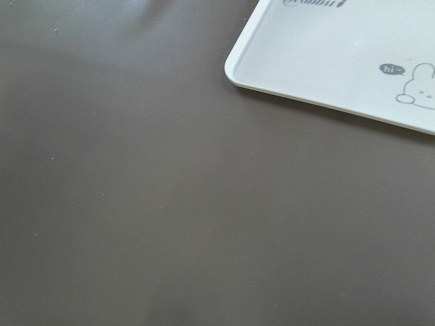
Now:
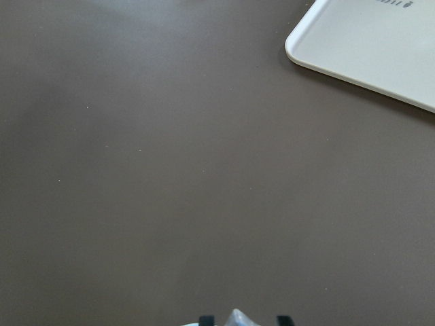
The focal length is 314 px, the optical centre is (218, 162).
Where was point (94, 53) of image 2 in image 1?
[52, 103]
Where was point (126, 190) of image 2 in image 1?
[94, 237]
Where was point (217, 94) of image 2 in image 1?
[167, 128]
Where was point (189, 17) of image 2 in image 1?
[135, 50]
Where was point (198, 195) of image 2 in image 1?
[158, 233]
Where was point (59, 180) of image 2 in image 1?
[35, 236]
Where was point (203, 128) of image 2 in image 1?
[157, 165]
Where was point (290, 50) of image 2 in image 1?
[231, 72]
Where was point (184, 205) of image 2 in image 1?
[147, 245]
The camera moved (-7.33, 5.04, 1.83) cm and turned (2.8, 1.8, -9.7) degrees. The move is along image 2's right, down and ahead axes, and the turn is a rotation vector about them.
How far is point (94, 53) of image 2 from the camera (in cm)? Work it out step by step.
Same point in image 1: (52, 103)
Lens distortion: small
Without the rotation = (52, 103) rotated by (-2.8, -1.8, 9.7) degrees = (52, 90)
Disparity in x = 52 − 94 = -42 px
Pixels from centre = 52 − 218 = -166 px
Depth = (focal length × move right − pixels from centre × move ahead) ÷ disparity = (314 × (-7.33) − (-166) × 1.83) ÷ (-42) = (-2301.62 − (-303.78)) ÷ (-42) = -1997.84 ÷ (-42) = 47.6 cm
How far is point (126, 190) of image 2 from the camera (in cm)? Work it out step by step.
Same point in image 1: (94, 237)
Lens distortion: small
Without the rotation = (94, 237) rotated by (-2.8, -1.8, 9.7) degrees = (68, 231)
Disparity in x = 68 − 126 = -58 px
Pixels from centre = 68 − 218 = -150 px
Depth = (focal length × move right − pixels from centre × move ahead) ÷ disparity = (314 × (-7.33) − (-150) × 1.83) ÷ (-58) = (-2301.62 − (-274.5)) ÷ (-58) = -2027.12 ÷ (-58) = 35.0 cm
